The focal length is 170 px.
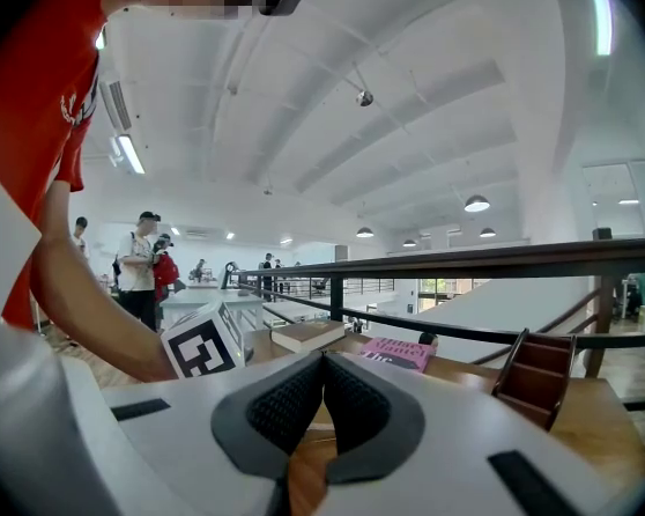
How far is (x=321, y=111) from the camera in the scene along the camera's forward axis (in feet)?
8.29

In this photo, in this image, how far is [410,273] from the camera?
53.9 centimetres

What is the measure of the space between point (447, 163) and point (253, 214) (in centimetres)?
517.8

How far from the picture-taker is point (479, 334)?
365mm

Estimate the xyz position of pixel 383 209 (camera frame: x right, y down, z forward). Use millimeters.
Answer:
(2168, -1728, 5942)

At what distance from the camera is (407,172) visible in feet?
13.15

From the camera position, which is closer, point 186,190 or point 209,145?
point 209,145

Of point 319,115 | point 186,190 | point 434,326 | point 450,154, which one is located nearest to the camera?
point 434,326

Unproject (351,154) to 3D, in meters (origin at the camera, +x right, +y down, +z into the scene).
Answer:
(0.640, -2.288, 3.504)

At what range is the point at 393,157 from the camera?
3.64 meters

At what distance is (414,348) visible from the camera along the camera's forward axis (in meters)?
0.39

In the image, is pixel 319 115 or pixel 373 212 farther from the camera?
pixel 373 212

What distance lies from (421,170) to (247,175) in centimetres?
443.4

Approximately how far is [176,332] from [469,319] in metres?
1.87

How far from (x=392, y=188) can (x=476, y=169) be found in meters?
2.35

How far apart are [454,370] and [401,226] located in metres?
7.14

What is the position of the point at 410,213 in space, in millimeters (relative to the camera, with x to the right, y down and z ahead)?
(3226, -1641, 5870)

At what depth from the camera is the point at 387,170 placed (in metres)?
4.11

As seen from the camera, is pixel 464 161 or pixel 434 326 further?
pixel 464 161

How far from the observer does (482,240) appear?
4.76 metres

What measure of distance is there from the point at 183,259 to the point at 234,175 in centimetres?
271.6

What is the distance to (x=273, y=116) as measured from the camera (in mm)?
2521

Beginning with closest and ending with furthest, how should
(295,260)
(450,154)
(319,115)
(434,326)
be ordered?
(434,326), (319,115), (450,154), (295,260)
